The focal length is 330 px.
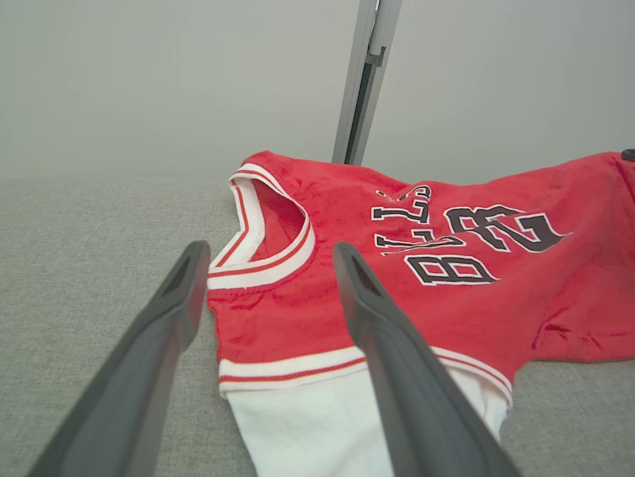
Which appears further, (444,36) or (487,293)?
(444,36)

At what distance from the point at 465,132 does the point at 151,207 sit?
26.90 inches

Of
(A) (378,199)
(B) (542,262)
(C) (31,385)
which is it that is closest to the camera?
(C) (31,385)

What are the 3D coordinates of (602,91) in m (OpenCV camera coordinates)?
(0.622, -0.321, 0.732)

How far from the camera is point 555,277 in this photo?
10.23 inches

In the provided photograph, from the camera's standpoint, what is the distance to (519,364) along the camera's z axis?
0.210 metres

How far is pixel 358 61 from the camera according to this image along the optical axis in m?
0.611

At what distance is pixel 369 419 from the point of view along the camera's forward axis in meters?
0.171

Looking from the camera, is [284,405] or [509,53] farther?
[509,53]

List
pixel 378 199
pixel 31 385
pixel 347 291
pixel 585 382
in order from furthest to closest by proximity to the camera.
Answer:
pixel 378 199 > pixel 585 382 > pixel 31 385 > pixel 347 291

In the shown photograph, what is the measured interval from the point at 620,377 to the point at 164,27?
0.697 meters

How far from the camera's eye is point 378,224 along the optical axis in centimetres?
30.5

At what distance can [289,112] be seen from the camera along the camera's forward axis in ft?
2.088

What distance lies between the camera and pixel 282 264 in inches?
9.65

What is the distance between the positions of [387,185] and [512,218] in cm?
12.1

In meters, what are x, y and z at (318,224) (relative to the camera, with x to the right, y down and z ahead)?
(0.001, -0.014, 0.300)

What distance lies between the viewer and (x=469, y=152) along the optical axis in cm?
77.3

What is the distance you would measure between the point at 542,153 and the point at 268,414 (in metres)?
0.894

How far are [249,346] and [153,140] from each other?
57.4 centimetres

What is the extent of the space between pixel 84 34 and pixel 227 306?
579 millimetres

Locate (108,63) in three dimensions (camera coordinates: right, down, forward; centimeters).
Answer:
(-36.6, -30.8, 51.7)

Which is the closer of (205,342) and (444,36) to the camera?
(205,342)

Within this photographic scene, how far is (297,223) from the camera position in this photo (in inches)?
11.76
